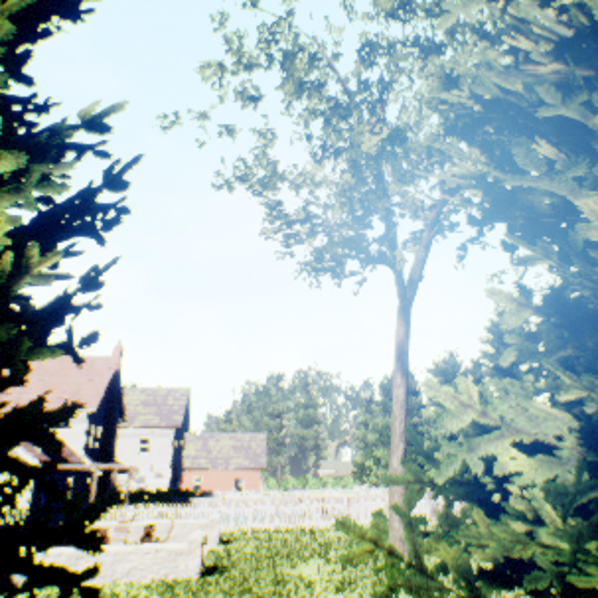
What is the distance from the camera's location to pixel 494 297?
13.6 feet

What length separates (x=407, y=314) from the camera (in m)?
23.2

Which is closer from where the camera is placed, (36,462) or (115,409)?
(36,462)

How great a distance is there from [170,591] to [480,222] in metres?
14.7

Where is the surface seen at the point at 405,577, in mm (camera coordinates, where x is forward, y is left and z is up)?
(3444, -584, -1437)

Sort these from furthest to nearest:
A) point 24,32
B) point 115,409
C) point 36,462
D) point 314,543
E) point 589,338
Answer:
1. point 115,409
2. point 36,462
3. point 314,543
4. point 24,32
5. point 589,338

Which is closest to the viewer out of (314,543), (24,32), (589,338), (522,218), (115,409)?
(589,338)

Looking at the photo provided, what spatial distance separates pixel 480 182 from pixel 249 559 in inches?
777

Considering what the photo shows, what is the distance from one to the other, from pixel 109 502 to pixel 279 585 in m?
13.8

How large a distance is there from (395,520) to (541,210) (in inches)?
765

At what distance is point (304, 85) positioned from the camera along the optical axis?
69.6ft

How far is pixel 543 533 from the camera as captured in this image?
3400 mm

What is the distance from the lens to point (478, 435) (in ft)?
13.4

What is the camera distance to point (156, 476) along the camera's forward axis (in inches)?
2500

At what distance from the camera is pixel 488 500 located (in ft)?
13.9

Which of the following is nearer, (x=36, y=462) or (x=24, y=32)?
(x=24, y=32)

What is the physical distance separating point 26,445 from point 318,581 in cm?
2456

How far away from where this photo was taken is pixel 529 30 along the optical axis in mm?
4029

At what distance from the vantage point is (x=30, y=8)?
3.46 m

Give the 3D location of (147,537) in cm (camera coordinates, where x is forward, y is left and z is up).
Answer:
(2174, 463, -741)

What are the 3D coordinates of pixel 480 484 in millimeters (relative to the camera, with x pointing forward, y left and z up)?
(4226, -1228, -1208)

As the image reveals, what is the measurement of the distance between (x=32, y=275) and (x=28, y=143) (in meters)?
0.83

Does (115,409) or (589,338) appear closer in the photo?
(589,338)
